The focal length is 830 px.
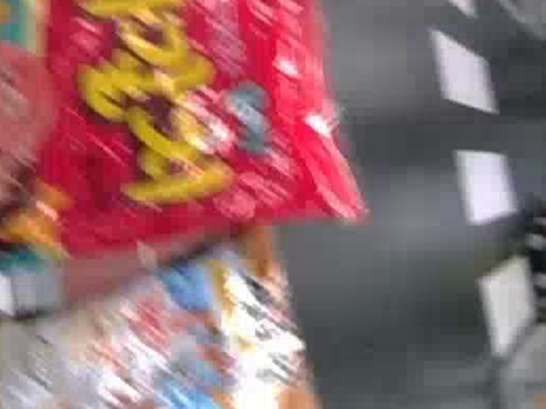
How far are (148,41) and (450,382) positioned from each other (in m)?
4.47

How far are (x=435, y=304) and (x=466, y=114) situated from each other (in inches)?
64.35

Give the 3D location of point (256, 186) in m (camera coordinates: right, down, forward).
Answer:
(-0.007, -0.009, 0.362)

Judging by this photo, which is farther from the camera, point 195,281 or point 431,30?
point 431,30

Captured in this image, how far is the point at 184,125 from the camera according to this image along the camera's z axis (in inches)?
13.95

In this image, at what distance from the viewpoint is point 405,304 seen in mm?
4266

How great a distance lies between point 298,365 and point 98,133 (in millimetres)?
139

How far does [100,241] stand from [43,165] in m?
0.04

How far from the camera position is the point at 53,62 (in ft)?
1.14

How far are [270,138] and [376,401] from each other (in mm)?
3572

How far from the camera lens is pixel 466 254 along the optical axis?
17.197ft

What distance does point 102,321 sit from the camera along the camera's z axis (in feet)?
1.15

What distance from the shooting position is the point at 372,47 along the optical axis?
441.6cm

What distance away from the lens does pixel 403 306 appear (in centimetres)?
423.4

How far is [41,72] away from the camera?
347mm

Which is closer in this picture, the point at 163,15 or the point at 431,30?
the point at 163,15

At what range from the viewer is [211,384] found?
0.36 meters

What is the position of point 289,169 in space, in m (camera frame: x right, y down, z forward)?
(0.007, -0.016, 0.364)

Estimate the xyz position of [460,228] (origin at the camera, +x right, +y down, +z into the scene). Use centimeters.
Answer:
(114.3, 13.5, 519.5)

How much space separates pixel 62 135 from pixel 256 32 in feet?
0.31
